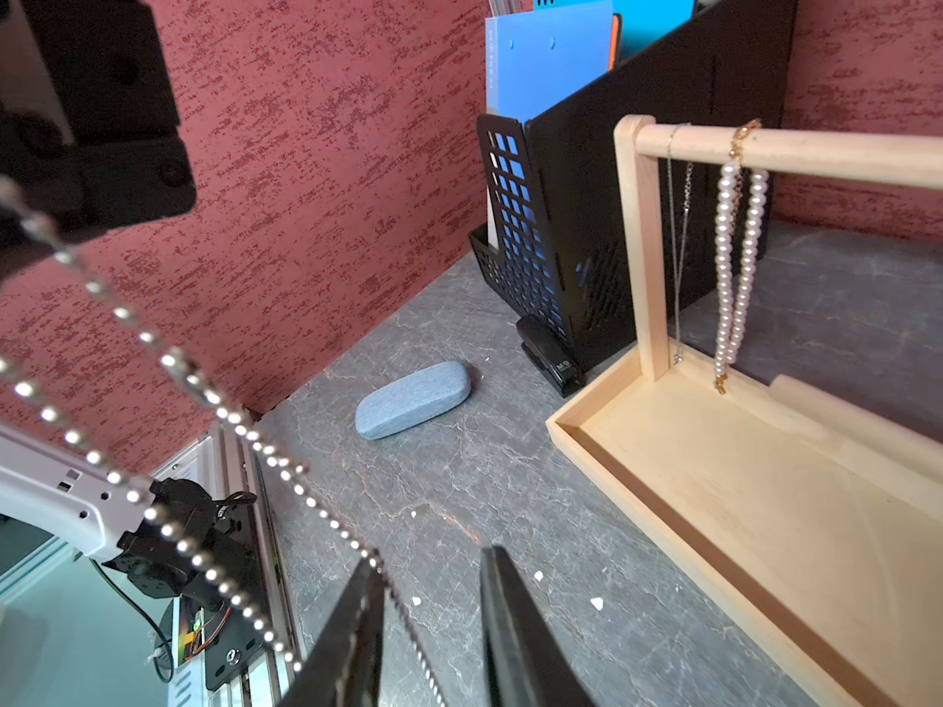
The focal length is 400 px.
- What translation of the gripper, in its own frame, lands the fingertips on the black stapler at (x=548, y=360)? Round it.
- The TCP reaches the black stapler at (x=548, y=360) after a tool-frame translation of 13cm right, 13cm down and 33cm forward.
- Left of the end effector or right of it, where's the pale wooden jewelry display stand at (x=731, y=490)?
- To line up with the pale wooden jewelry display stand at (x=731, y=490), the gripper must shift right.
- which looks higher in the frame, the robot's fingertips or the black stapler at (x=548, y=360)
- The black stapler at (x=548, y=360) is higher in the frame.
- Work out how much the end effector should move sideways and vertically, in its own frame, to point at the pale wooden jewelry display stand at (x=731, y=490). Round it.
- To center the pale wooden jewelry display stand at (x=731, y=490) on the tool axis, the gripper moves 24cm right and 16cm down.
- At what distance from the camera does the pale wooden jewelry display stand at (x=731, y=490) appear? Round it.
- The depth of the pale wooden jewelry display stand at (x=731, y=490) is 32cm.
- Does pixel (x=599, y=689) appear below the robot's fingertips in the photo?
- Yes.
